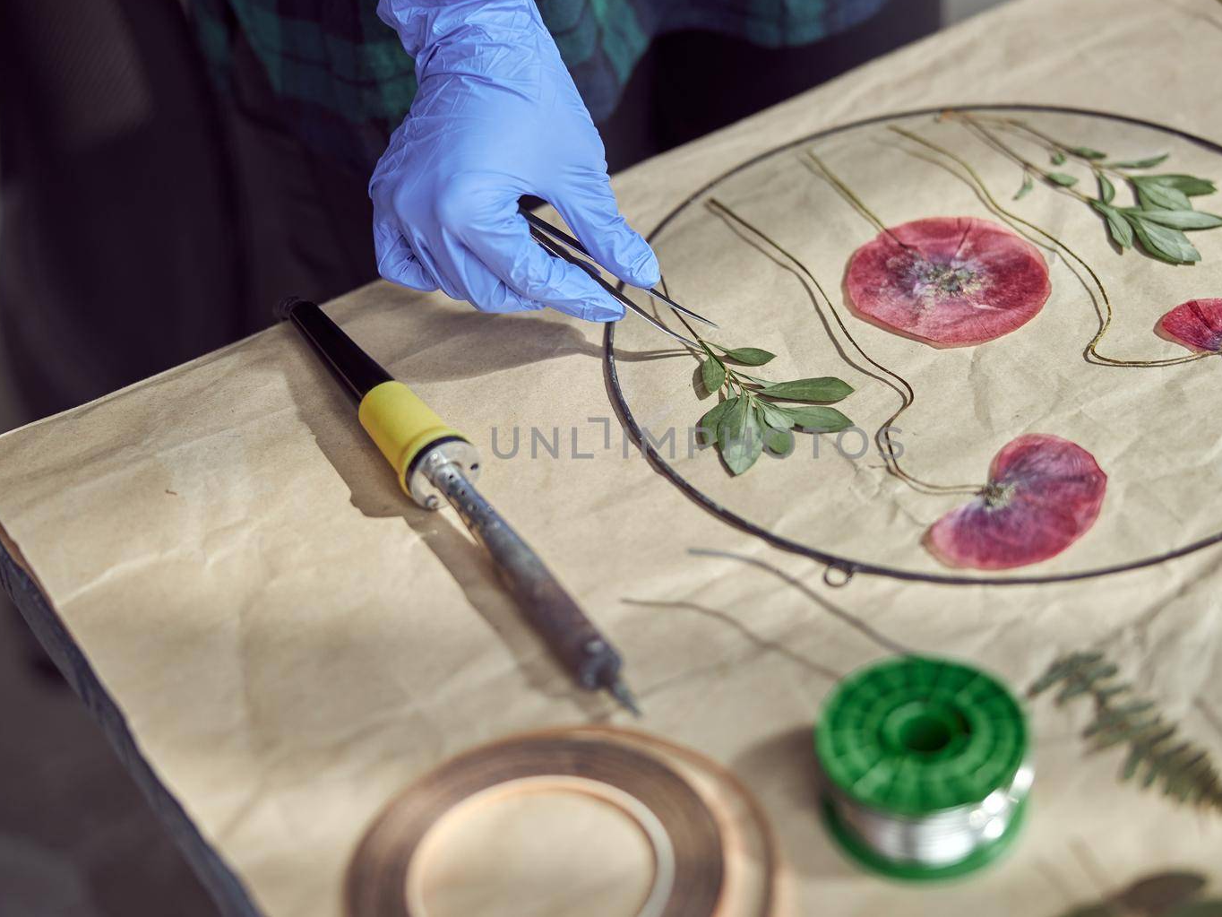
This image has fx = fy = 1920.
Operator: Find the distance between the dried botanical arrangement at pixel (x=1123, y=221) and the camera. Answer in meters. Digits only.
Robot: 0.75
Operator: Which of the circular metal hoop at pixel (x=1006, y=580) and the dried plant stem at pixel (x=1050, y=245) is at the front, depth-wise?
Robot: circular metal hoop
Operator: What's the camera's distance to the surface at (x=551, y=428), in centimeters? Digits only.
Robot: 70
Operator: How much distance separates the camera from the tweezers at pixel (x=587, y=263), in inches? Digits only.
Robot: 30
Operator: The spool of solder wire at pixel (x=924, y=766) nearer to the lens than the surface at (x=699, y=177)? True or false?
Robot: true
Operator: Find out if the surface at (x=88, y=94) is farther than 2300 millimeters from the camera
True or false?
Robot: false
